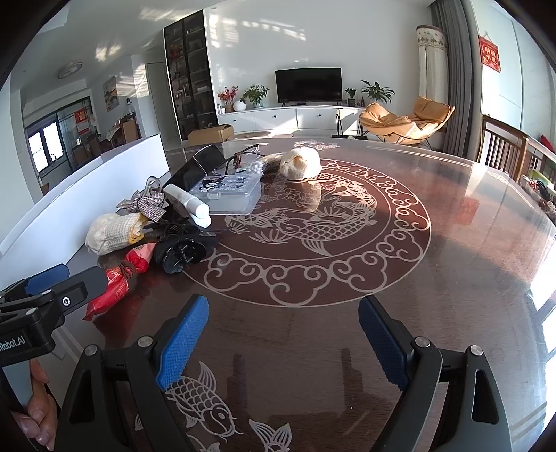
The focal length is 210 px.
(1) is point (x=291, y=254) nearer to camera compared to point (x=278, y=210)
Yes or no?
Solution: Yes
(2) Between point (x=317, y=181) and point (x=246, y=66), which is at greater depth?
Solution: Point (x=246, y=66)
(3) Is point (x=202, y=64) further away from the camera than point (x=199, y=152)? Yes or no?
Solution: Yes
